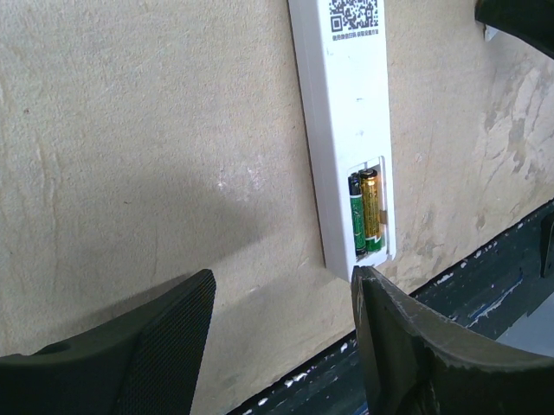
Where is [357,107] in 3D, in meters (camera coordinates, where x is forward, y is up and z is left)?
(0.155, 0.042, -0.034)

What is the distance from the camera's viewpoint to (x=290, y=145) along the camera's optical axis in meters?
0.167

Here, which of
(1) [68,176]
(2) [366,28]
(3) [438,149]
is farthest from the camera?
(3) [438,149]

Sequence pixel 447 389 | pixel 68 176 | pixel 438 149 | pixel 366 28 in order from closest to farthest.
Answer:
pixel 447 389 < pixel 68 176 < pixel 366 28 < pixel 438 149

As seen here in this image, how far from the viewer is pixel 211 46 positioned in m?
0.138

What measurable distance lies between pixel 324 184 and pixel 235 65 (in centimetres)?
6.3

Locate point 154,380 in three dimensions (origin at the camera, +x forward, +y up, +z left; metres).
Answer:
(0.091, -0.042, 0.029)

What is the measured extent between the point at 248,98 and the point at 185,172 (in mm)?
39

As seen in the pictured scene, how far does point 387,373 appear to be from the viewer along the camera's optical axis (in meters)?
0.107

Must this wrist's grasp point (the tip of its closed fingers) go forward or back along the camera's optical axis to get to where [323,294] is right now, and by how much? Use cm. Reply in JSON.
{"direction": "forward", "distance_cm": 5.7}

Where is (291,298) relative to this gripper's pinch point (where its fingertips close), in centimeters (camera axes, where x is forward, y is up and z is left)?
(4.4, -2.2, -0.3)

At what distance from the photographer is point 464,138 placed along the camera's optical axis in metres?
0.240

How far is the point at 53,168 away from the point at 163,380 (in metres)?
0.074

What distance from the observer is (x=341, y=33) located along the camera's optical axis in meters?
0.141

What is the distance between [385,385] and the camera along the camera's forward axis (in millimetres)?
108

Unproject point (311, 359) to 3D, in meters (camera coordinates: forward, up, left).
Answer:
(0.214, -0.088, -0.020)

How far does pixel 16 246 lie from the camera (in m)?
0.123

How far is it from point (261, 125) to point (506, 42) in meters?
0.197

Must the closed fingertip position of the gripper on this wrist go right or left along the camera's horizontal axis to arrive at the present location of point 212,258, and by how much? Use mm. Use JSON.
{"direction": "left", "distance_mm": 32}

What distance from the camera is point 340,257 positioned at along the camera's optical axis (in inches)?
7.15

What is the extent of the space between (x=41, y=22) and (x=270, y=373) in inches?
7.01

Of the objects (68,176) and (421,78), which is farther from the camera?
(421,78)

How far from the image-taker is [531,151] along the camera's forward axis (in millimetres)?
300

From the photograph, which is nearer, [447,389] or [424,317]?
[447,389]

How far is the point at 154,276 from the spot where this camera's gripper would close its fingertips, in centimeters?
5.2

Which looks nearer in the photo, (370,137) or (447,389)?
(447,389)
